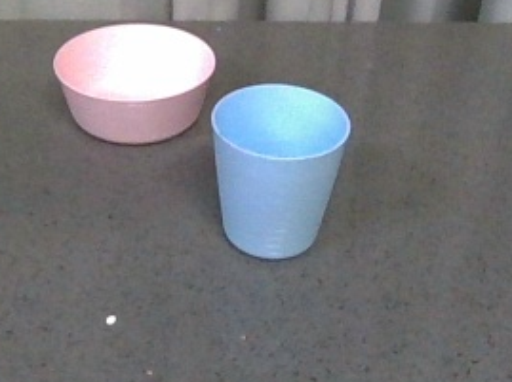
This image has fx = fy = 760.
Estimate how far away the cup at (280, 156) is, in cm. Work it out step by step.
Actual size: about 10.3 cm
Opposite edges: (280, 84), (280, 257)
Size in pixels = 257 - 84 = 173 px
Depth = focal length * actual size / size in pixels = 760 * 10.3 / 173 = 45.2 cm
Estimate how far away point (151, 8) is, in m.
0.736
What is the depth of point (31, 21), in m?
0.732
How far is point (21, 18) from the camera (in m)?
0.750
